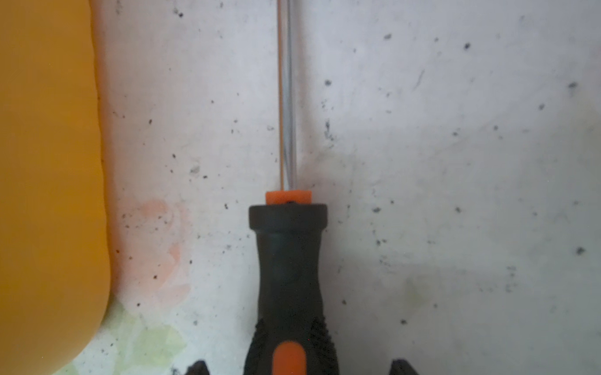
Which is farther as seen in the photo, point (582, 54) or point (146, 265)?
point (146, 265)

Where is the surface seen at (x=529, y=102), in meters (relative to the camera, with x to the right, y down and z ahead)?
(0.068, -0.023, 0.089)

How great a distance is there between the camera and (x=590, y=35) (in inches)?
3.34

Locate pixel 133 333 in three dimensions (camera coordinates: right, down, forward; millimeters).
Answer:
(-71, 58, 123)

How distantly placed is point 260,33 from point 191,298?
9.7 cm

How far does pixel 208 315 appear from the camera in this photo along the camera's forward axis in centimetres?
11.4

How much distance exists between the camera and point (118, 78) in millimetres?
123

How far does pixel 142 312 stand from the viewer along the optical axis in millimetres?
122

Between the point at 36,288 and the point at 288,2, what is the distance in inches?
4.58

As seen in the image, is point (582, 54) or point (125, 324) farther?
point (125, 324)

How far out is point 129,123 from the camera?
12.2 centimetres

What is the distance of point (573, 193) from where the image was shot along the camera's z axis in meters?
0.086

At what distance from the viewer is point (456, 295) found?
0.094 metres

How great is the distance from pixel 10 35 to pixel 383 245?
0.127 metres

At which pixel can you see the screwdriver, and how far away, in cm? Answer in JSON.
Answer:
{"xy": [291, 275], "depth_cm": 8.4}

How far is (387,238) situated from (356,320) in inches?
1.13

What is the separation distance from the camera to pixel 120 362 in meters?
0.125
